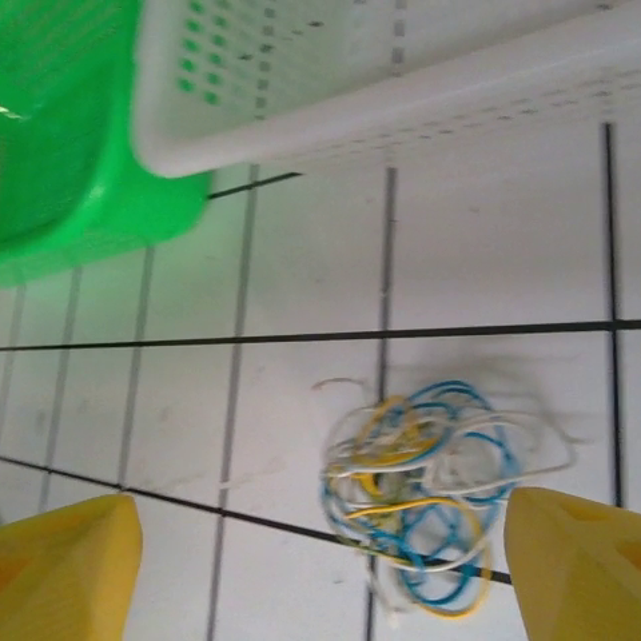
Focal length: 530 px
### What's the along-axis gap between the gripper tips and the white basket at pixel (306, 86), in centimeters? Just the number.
24.7

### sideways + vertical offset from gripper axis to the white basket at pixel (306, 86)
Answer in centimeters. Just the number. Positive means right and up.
-0.4, 6.2

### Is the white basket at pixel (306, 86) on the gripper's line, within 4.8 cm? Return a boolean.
false

